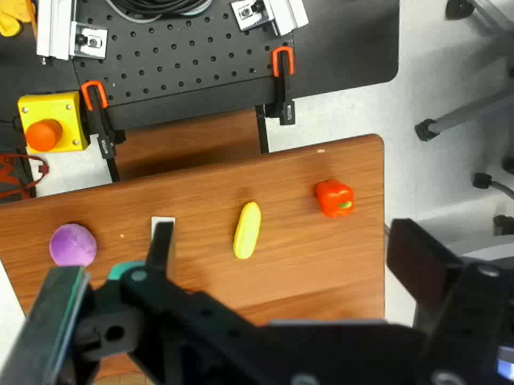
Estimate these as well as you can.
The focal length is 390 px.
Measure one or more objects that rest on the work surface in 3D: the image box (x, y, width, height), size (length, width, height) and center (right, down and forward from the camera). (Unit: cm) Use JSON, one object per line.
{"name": "red bell pepper", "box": [315, 179, 39, 39], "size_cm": [4.2, 4.1, 5.3], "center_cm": [11.0, 0.5, 59.5]}

